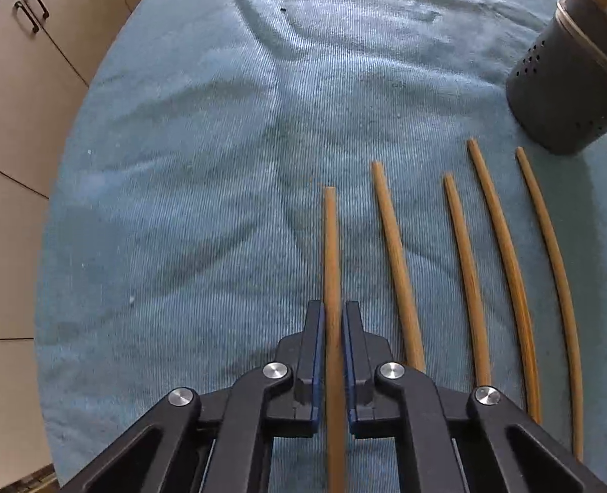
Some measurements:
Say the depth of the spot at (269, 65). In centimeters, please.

Approx. 15.2 centimeters.

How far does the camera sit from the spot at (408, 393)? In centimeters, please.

Approx. 6.9 centimeters.

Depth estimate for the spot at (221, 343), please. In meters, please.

Approx. 0.125 meters.

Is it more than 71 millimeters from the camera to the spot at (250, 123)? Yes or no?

Yes.

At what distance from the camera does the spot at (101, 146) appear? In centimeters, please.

Approx. 14.2 centimeters.

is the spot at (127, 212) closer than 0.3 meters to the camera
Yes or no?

Yes.

